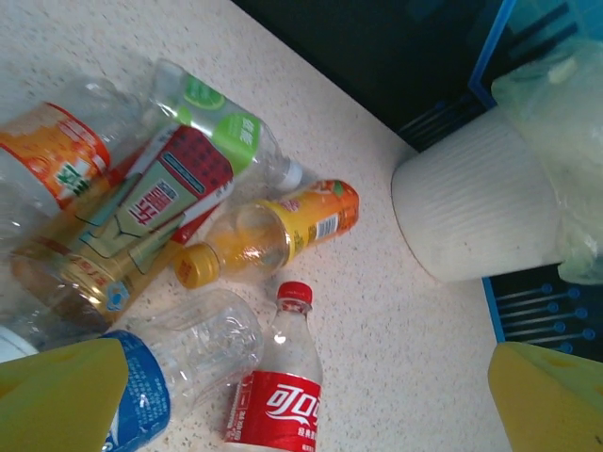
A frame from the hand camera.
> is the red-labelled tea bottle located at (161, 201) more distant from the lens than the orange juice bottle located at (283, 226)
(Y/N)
N
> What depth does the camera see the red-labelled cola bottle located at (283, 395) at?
approximately 24.2 centimetres
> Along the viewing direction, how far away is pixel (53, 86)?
approximately 26.9 centimetres
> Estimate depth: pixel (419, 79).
approximately 59.8 centimetres
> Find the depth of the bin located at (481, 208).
approximately 47.4 centimetres
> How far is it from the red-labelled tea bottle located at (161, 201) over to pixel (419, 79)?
approximately 51.9 centimetres
